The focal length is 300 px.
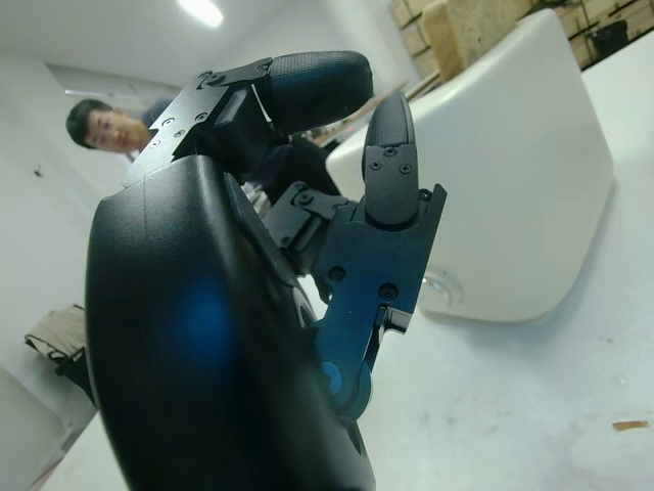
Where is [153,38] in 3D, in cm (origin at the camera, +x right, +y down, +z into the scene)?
(-167.4, -201.4, 304.5)

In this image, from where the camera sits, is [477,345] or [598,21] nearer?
[477,345]

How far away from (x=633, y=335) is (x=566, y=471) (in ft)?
0.293

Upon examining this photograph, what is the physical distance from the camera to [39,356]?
67.55 inches

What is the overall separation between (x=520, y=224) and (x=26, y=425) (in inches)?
93.10

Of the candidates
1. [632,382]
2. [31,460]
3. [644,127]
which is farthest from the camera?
[31,460]

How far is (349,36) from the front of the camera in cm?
332.1

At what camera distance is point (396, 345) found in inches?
10.51

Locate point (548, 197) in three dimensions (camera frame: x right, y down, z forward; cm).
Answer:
(15.1, -2.6, 19.9)

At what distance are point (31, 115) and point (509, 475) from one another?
330.4 centimetres

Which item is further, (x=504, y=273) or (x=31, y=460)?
(x=31, y=460)

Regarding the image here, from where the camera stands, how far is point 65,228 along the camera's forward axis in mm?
2172

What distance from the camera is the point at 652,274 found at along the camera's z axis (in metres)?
0.190

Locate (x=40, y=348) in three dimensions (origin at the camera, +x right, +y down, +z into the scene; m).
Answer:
(-1.514, 0.600, 1.617)

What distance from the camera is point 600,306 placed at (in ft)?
0.642

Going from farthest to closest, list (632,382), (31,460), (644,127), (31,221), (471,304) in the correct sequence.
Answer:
1. (31,221)
2. (31,460)
3. (644,127)
4. (471,304)
5. (632,382)

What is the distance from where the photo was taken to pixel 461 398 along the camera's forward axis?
0.655ft

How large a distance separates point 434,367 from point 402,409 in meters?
0.040

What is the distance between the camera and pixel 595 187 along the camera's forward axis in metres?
0.243

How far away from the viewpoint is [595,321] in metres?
0.190

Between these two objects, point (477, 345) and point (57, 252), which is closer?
point (477, 345)

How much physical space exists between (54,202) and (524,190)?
112.92 inches

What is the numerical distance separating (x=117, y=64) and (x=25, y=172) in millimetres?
1633
